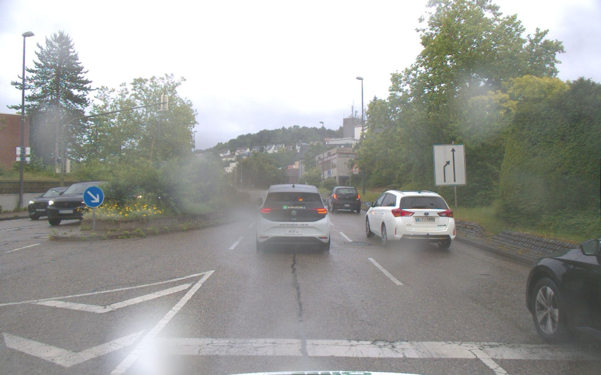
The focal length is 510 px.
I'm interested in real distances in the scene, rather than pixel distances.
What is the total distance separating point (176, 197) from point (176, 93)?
54.8 metres

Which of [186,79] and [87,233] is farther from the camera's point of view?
[186,79]

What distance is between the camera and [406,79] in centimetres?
3900

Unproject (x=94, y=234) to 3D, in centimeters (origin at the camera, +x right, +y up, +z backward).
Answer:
(-587, -134, -1402)

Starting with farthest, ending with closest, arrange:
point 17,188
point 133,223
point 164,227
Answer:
point 17,188 > point 164,227 > point 133,223

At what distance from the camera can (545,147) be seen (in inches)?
546

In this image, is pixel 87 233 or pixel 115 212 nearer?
pixel 87 233

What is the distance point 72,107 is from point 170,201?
5043 cm

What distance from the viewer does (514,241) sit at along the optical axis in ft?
41.6

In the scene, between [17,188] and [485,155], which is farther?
[17,188]

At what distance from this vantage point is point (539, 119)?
47.5 ft

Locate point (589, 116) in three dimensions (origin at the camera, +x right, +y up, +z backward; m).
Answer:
(7.15, 1.63, -12.71)

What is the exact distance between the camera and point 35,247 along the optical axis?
12.1m

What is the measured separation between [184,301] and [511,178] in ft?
38.3

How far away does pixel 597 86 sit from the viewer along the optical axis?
12.9 metres

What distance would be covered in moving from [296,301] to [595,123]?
840 cm

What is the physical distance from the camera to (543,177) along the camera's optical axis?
13.4 metres

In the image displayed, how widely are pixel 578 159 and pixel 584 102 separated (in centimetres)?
169

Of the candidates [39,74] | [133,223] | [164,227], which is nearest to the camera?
[133,223]

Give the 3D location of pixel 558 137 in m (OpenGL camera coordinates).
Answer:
(6.74, 1.20, -13.44)

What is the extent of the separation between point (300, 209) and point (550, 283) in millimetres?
6578

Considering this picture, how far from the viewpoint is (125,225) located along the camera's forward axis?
585 inches

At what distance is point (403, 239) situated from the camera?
477 inches
